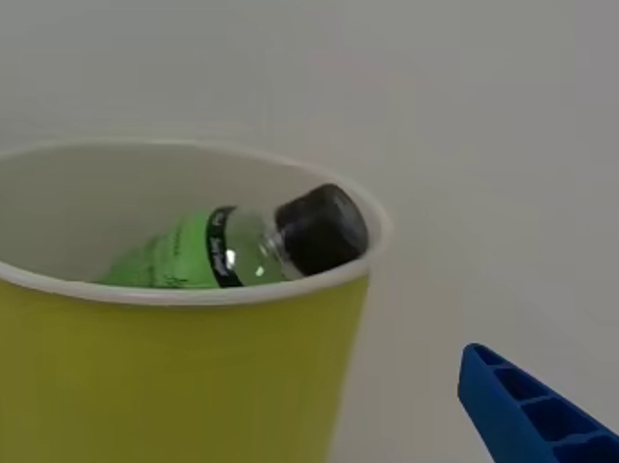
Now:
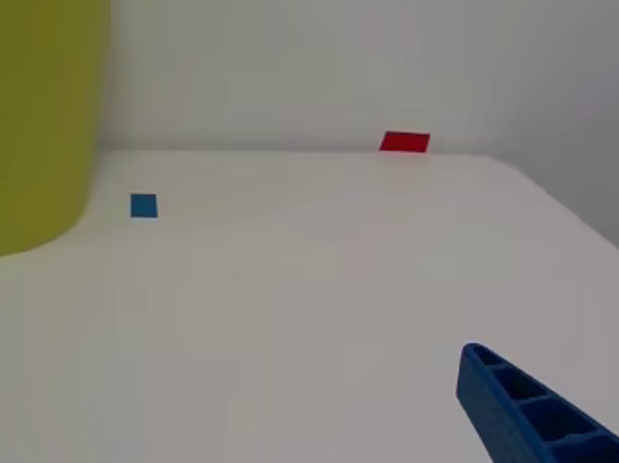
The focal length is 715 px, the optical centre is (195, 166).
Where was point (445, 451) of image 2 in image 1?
out of view
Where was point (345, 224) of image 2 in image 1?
out of view
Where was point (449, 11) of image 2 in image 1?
out of view
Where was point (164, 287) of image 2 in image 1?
out of view
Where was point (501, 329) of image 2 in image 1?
out of view
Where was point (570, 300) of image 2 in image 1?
out of view
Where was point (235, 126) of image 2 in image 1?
out of view
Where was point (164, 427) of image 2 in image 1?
out of view
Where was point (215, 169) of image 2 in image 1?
out of view
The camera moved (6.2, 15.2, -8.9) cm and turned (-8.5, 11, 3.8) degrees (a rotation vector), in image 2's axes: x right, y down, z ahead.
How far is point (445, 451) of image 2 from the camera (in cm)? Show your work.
Match in image 1: out of view, so can't triangulate
Depth ≈ 31.3 cm
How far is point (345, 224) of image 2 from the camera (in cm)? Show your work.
Match in image 1: out of view, so can't triangulate
Depth ≈ 50.7 cm
